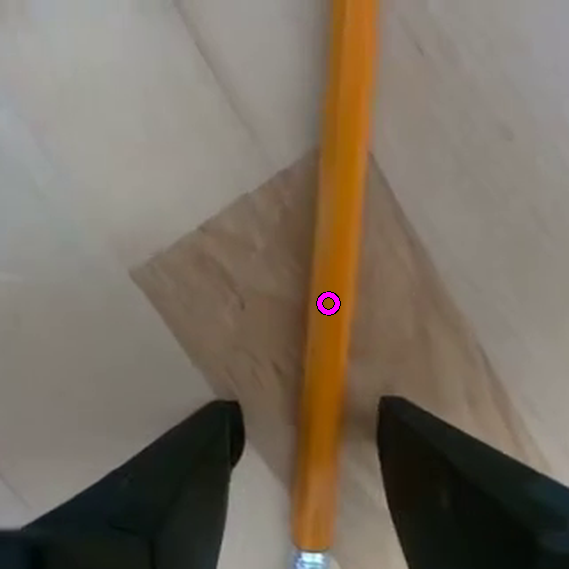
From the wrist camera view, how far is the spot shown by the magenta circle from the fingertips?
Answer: It measures 30 mm.
